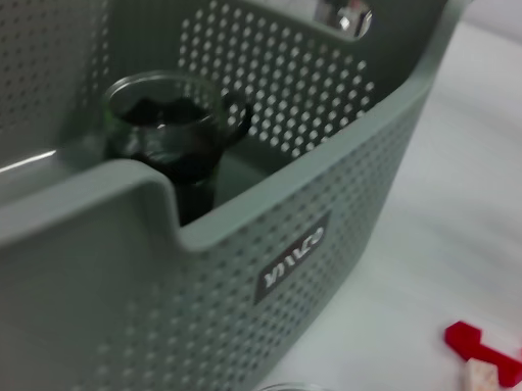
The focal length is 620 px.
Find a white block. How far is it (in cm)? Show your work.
Position in the image: (480, 376)
Edges: (464, 384), (497, 384)
Size in pixels = 497 − 464 = 33 px
Actual size ≈ 1.9 cm
Depth = focal length × actual size / size in pixels = 620 × 1.9 / 33 = 35.7 cm
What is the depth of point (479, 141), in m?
0.61
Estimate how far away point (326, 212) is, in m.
0.28
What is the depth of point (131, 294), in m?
0.18
